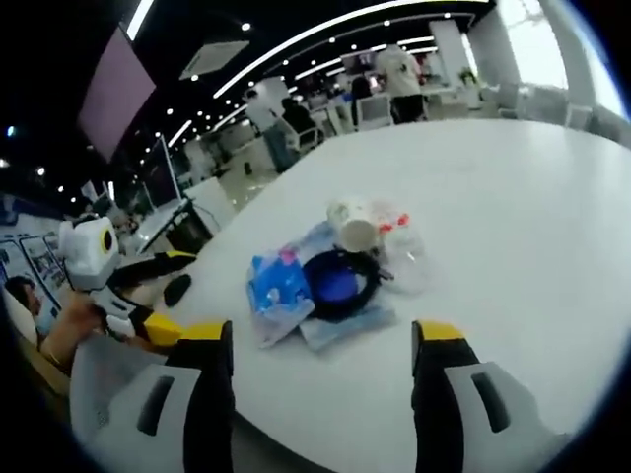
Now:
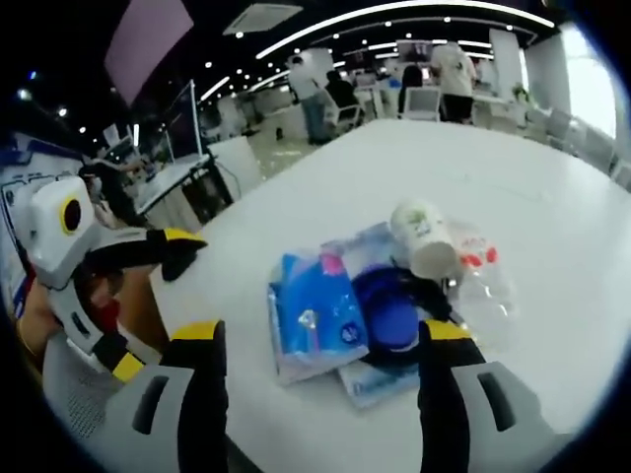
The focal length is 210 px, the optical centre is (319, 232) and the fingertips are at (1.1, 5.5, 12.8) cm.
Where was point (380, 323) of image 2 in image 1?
[323, 288]
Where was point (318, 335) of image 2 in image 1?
[281, 303]
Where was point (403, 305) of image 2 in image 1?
[344, 274]
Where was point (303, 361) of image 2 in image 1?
[269, 318]
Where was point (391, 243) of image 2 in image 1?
[333, 235]
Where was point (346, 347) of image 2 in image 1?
[297, 304]
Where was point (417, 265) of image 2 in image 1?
[344, 242]
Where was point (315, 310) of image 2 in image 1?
[278, 287]
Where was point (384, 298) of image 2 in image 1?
[327, 271]
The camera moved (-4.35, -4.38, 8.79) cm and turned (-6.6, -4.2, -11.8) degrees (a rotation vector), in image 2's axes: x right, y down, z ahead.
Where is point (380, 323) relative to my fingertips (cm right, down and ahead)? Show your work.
Same point in image 1: (323, 288)
Lens distortion: too large to triangulate
Depth ~ 18.3 cm
Right of the camera ~ 5.8 cm
Down from the camera ~ 8.8 cm
From the fingertips = (right, down, depth) - fingertips = (5.8, 8.8, 18.3) - (1.1, 5.5, 12.8) = (4.7, 3.3, 5.5) cm
Is that point where the fingertips would close? no
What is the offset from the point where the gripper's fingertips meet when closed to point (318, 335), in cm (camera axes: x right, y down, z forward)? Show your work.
Same point in image 1: (281, 303)
Lens distortion: too large to triangulate
Depth ~ 16.9 cm
Right of the camera ~ -0.1 cm
Down from the camera ~ 9.1 cm
From the fingertips = (right, down, depth) - fingertips = (-0.1, 9.1, 16.9) - (1.1, 5.5, 12.8) = (-1.2, 3.6, 4.1) cm
Is that point where the fingertips would close? no
